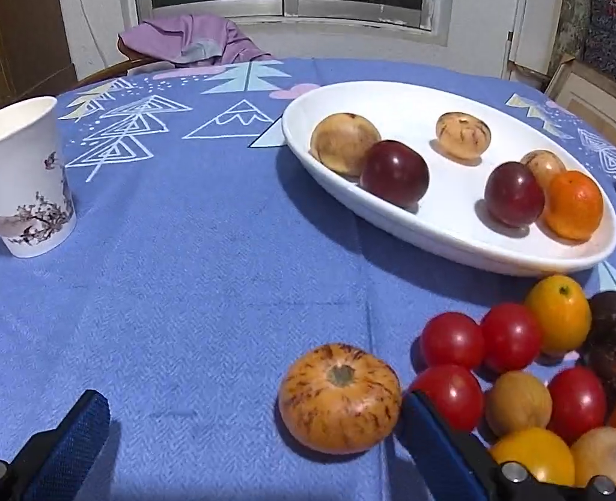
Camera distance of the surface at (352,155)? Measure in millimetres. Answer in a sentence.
I'd say 216 mm.
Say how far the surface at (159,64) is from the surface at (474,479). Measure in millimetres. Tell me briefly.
Estimated: 1122 mm.
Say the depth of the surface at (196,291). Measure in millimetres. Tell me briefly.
About 166 mm from the camera.
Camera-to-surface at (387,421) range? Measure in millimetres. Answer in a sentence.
It's roughly 103 mm from the lens.
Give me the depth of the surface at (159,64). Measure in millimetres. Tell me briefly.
Looks like 907 mm.
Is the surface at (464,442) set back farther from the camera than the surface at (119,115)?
No.
